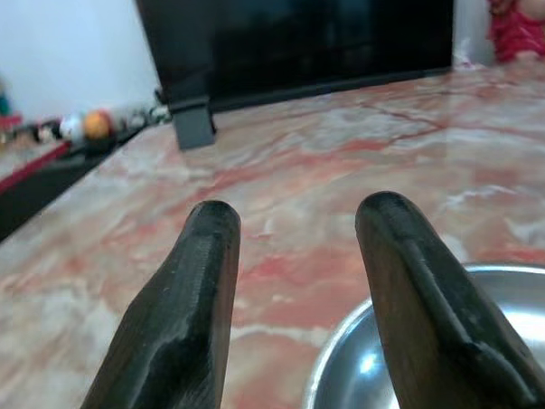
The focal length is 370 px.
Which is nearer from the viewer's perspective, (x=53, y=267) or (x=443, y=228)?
(x=443, y=228)

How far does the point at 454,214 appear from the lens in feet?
1.047

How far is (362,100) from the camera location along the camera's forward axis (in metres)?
0.711

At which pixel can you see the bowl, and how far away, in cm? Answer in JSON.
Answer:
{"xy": [526, 300], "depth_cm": 19.1}

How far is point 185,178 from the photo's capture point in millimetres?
530

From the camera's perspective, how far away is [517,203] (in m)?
0.316

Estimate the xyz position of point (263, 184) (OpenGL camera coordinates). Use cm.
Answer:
(-1.1, 2.5, -45.4)

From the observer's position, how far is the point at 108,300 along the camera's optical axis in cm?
30.8

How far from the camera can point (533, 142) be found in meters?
0.416

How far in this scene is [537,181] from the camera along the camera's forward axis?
13.42 inches

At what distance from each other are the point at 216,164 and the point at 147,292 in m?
0.500

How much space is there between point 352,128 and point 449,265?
529 millimetres

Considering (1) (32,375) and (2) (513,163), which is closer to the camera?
(1) (32,375)

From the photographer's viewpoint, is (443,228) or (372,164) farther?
(372,164)

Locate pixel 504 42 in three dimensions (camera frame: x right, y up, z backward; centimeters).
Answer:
(77.5, 54.2, -120.2)

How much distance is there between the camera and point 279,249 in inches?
12.74

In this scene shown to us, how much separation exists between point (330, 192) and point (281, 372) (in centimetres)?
22.3

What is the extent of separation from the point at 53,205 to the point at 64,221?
8.2 centimetres
